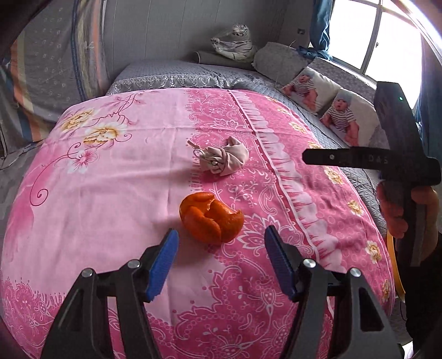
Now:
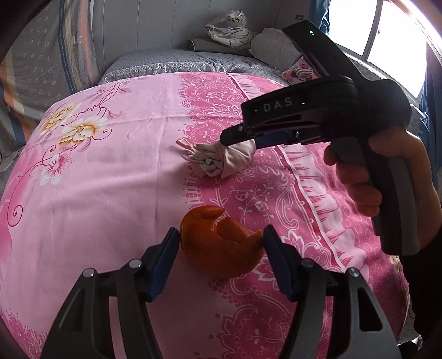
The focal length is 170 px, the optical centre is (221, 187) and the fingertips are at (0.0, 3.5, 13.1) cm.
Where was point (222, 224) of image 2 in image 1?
[211, 205]
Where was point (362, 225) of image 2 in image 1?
[335, 217]
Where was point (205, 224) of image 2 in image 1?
[199, 205]
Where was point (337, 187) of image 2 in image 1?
[314, 187]
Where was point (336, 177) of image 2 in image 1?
[314, 179]
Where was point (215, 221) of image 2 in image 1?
[207, 203]
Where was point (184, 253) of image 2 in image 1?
[183, 225]
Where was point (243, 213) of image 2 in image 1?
[233, 201]
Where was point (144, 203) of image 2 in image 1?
[159, 190]
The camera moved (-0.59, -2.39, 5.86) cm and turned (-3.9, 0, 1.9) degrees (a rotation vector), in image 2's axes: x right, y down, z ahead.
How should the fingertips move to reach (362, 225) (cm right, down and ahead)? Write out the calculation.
Match in image 1: (335, 217)
Lens distortion: too large to triangulate
Estimated depth ≈ 16.4 cm
Right of the camera ≈ 18.7 cm
Down from the camera ≈ 5.0 cm
Offset = (right, down, depth) - fingertips = (18.7, 5.0, 16.4) - (0.0, 3.5, 13.1) = (18.7, 1.5, 3.3) cm
Between the fingers? no
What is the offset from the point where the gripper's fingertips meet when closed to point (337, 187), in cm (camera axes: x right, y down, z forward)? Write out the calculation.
Match in image 1: (314, 187)
Lens distortion: too large to triangulate
Estimated depth ≈ 20.2 cm
Right of the camera ≈ 16.5 cm
Down from the camera ≈ -0.1 cm
Offset = (right, down, depth) - fingertips = (16.5, -0.1, 20.2) - (0.0, 3.5, 13.1) = (16.5, -3.6, 7.1) cm
Between the fingers? no
